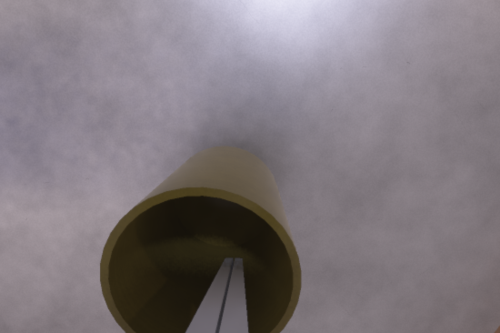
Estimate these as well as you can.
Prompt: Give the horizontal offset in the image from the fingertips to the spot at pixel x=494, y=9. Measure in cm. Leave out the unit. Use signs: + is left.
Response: -15.0

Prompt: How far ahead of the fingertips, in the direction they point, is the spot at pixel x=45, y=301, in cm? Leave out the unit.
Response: 6.5

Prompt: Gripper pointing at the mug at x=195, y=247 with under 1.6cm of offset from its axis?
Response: no

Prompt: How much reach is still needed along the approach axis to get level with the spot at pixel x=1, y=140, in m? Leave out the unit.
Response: 0.062

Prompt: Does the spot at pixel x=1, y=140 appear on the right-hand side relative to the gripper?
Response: no

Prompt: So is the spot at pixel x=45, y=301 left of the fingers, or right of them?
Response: left

